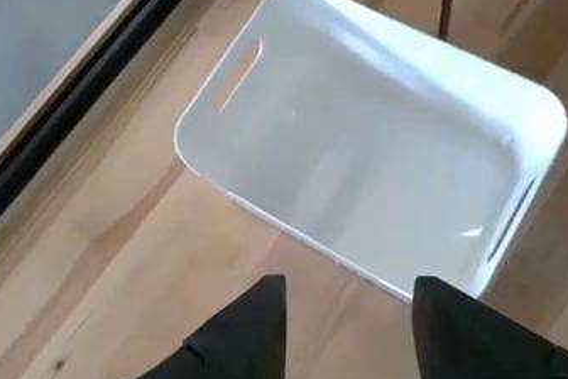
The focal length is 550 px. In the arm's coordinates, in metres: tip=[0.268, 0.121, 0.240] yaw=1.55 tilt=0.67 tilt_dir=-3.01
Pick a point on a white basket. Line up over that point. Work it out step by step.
White basket: pixel (369, 137)
Going straight down, the gripper lands at: (376, 360)
Offset right in the image ~ 0.001 m
Offset up in the image ~ 0.154 m
Image right, in the arm's axes = (cos(yaw), sin(yaw)) = (cos(1.55), sin(1.55)) = (0.021, 1.000)
Image up, in the arm's axes = (-sin(yaw), cos(yaw)) = (-1.000, 0.021)
Move = offset right * image right + offset up * image up = 0.001 * (0.021, 1.000) + 0.154 * (-1.000, 0.021) = (-0.154, 0.004) m
New position = tip + move = (0.268, 0.121) + (-0.154, 0.004) = (0.114, 0.125) m
Length of the move = sqrt((-0.154)**2 + 0.004**2) = 0.154 m
Lined up already (within 0.02 m)? 0.154 >= 0.02, so no
